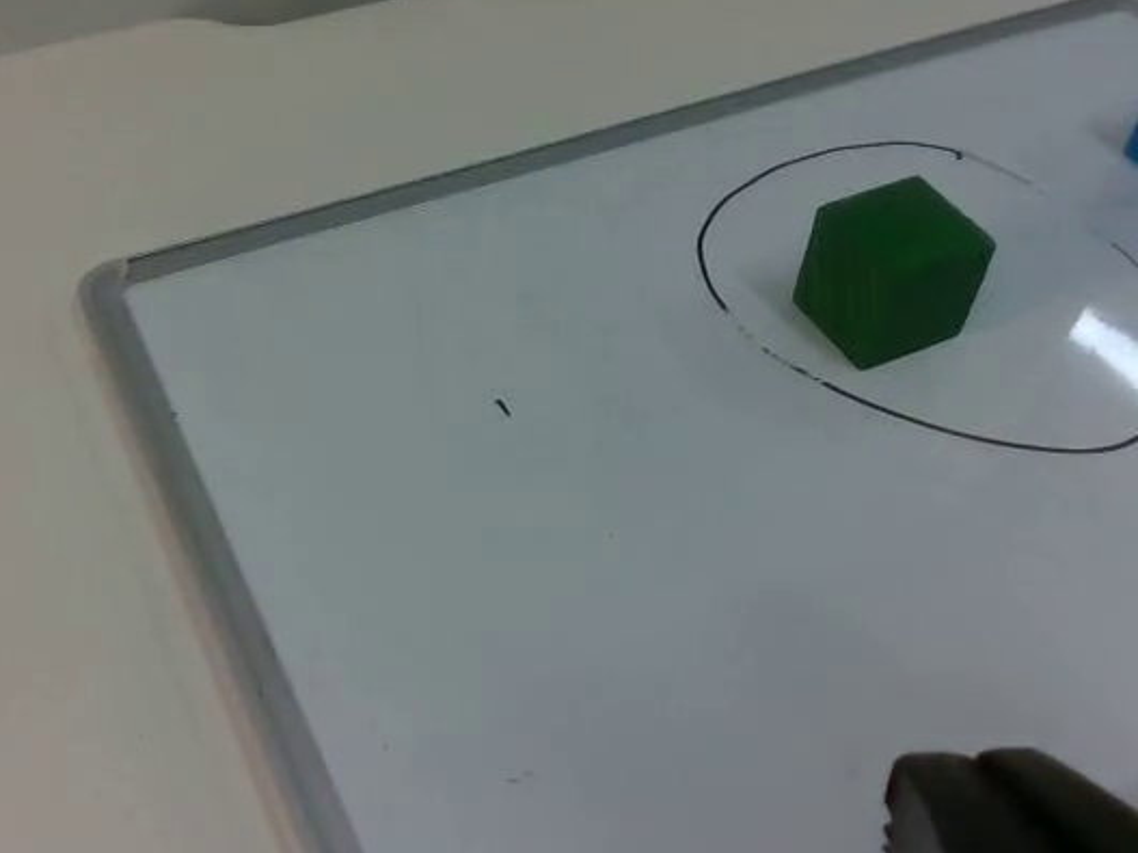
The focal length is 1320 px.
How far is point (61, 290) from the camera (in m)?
0.57
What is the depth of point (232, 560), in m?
0.47
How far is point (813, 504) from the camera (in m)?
0.49
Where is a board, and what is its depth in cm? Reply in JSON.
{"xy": [599, 581], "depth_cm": 46.7}
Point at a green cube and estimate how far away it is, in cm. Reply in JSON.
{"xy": [895, 262], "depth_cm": 50.3}
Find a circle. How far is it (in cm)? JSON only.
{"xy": [1039, 370], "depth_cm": 53.9}
